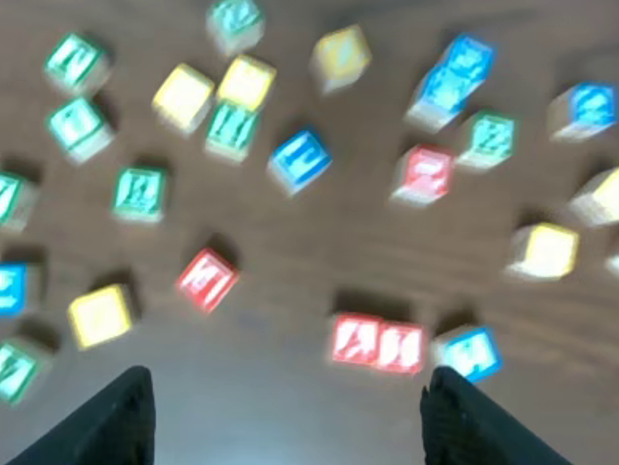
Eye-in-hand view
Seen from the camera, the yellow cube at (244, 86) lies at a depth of 14 in.
